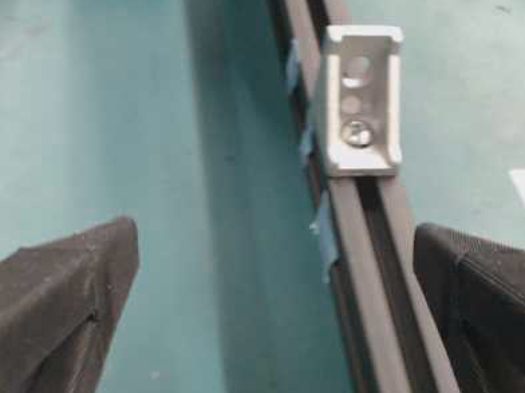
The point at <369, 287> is 0.036 m above the table.
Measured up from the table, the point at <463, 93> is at 0.000 m.
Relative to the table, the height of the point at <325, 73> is 0.052 m.
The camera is 0.190 m above the table.
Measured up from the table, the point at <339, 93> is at 0.044 m.
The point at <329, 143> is 0.041 m above the table.
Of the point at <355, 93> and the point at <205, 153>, the point at <205, 153> is lower.
